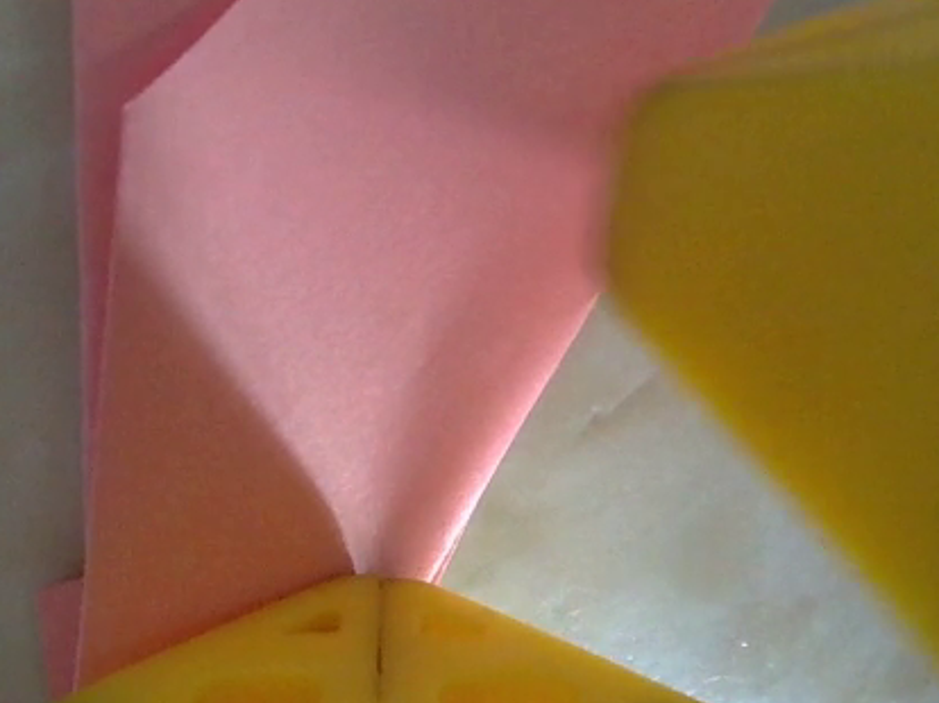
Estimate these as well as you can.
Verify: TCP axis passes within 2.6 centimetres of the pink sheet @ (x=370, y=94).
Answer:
No
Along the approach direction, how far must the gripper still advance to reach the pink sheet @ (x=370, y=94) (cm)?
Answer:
About 0.5 centimetres.
